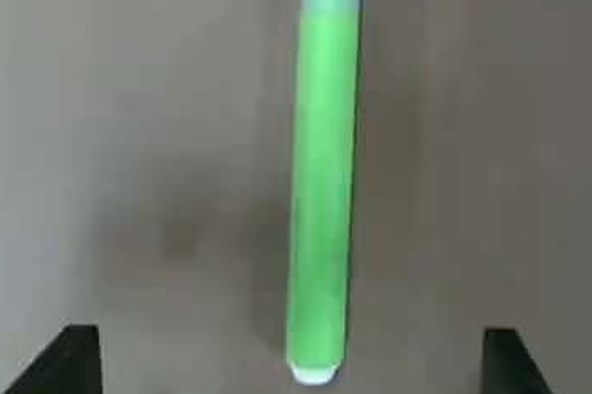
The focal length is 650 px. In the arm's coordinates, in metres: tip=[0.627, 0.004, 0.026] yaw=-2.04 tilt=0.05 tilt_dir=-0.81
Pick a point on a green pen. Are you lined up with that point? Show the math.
Green pen: pixel (327, 134)
Going straight down, the gripper lands at: (299, 311)
Gap right in the picture ≈ 0.007 m
Gap up in the picture ≈ 0.047 m
Picture right, in the arm's axes = (cos(yaw), sin(yaw)) = (cos(-2.04), sin(-2.04)) = (-0.452, -0.892)
Picture up, in the arm's axes = (-sin(yaw), cos(yaw)) = (0.892, -0.452)
Move = gap right * picture right + gap up * picture up = 0.007 * (-0.452, -0.892) + 0.047 * (0.892, -0.452) = (0.039, -0.027) m
Goal = tip + move = (0.627, 0.004) + (0.039, -0.027) = (0.666, -0.023) m
Length of the move = sqrt(0.039^2 + (-0.027)^2) = 0.047 m
Lined up (within 0.02 m)? 0.047 >= 0.02, so no
